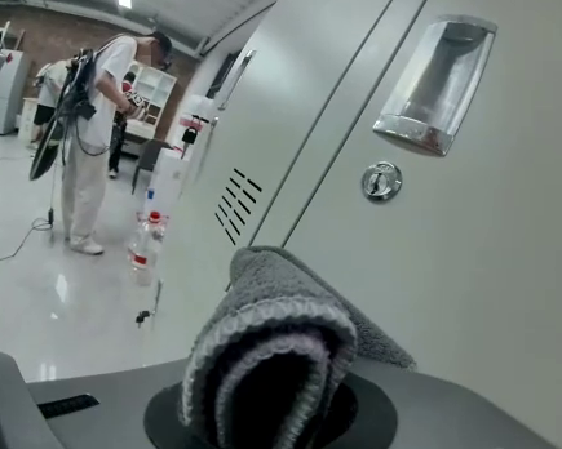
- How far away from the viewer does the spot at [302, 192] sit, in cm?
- 12.9 centimeters.
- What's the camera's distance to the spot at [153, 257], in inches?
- 47.2 inches.
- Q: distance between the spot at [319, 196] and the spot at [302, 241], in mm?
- 29 millimeters.
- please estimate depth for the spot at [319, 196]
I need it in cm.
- 11.8 centimeters.
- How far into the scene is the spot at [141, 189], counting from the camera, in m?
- 2.521 meters.
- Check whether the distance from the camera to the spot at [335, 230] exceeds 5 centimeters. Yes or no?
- Yes.
